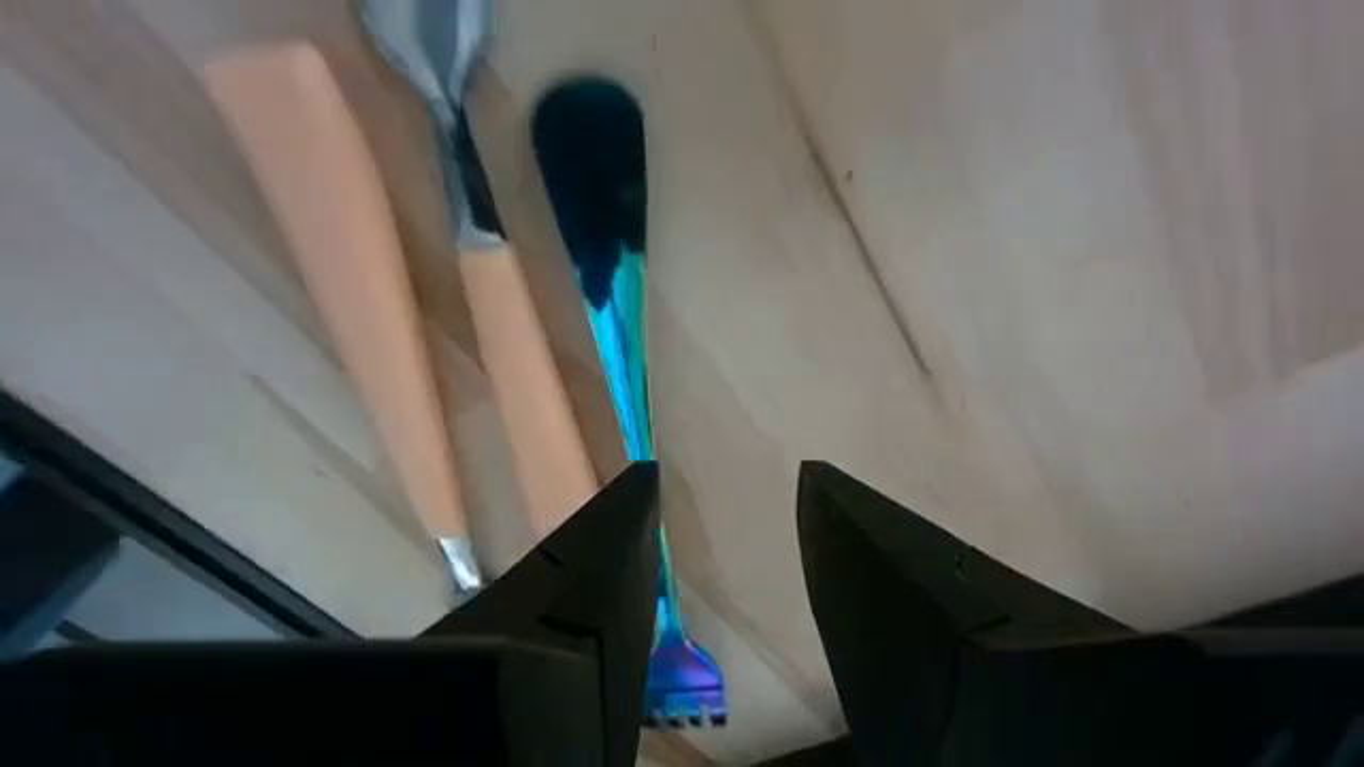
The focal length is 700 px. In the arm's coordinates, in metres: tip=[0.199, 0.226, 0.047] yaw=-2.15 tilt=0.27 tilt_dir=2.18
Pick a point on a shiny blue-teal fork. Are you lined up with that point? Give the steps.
Shiny blue-teal fork: pixel (614, 339)
Going straight down, the gripper lands at: (755, 336)
Offset right in the image ≈ -0.028 m
Offset up in the image ≈ 0.004 m
Image right, in the arm's axes = (cos(yaw), sin(yaw)) = (cos(-2.15), sin(-2.15)) = (-0.547, -0.837)
Image up, in the arm's axes = (-sin(yaw), cos(yaw)) = (0.837, -0.547)
Move = offset right * image right + offset up * image up = -0.028 * (-0.547, -0.837) + 0.004 * (0.837, -0.547) = (0.019, 0.021) m
Goal = tip + move = (0.199, 0.226) + (0.019, 0.021) = (0.218, 0.247) m
Length of the move = sqrt(0.019^2 + 0.021^2) = 0.028 m
Lined up (within 0.02 m)? 0.028 >= 0.02, so no
